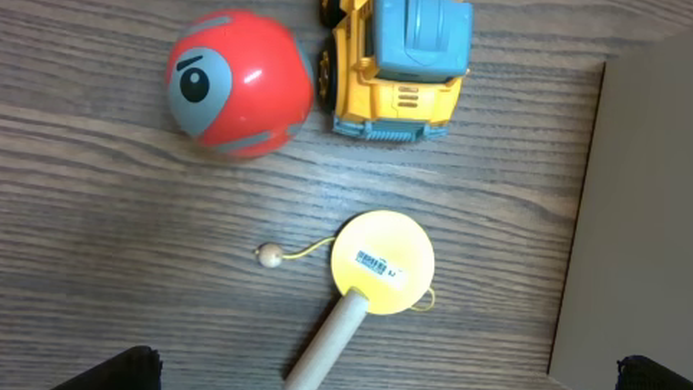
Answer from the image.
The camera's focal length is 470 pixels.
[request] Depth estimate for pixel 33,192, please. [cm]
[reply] 21.4 centimeters.
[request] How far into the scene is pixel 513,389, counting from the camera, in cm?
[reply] 25.4 centimeters.
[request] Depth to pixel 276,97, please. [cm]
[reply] 18.0 centimeters.
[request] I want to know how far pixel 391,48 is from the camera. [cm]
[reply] 17.6 centimeters.
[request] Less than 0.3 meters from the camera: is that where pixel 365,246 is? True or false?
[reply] True.
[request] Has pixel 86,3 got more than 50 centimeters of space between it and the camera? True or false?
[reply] False.
